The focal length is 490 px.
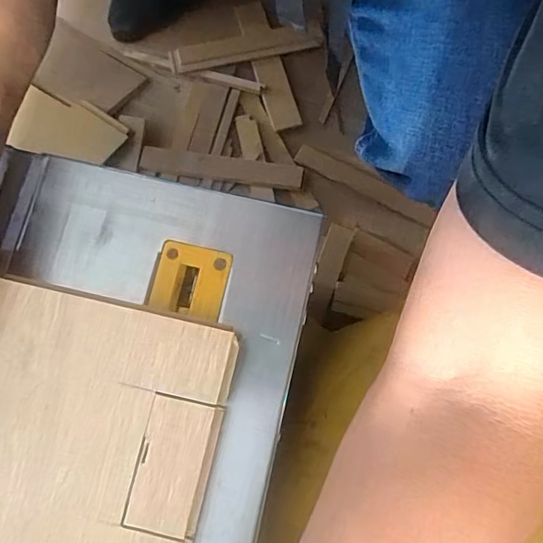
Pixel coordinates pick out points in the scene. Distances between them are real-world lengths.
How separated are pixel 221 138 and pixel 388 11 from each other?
0.341m

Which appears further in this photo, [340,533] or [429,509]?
[340,533]

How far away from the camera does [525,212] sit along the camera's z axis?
0.168 meters

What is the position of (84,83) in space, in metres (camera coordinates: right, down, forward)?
(-0.249, -0.250, 0.647)

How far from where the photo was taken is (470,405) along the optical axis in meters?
0.198

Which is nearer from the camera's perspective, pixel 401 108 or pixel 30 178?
pixel 401 108

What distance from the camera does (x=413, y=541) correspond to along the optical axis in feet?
0.642

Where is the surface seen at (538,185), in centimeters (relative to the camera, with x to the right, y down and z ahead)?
(9.0, -2.9, 16.3)

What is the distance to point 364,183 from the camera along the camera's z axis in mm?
642

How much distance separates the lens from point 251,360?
32.5 centimetres

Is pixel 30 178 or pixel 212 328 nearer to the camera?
pixel 212 328

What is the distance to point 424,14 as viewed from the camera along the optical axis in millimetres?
293

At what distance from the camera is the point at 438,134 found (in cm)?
26.7

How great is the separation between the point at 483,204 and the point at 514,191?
13 millimetres

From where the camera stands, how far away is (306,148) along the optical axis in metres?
0.644

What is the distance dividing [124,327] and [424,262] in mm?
184

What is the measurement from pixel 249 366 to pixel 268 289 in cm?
5.3

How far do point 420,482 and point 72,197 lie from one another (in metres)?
0.285

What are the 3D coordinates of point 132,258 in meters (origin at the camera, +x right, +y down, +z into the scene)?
(-0.096, -0.009, 0.336)

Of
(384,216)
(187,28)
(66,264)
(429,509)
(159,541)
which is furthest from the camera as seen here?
(187,28)

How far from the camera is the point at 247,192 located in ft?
2.018

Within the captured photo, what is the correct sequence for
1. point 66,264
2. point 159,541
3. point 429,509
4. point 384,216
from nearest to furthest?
point 429,509, point 159,541, point 66,264, point 384,216
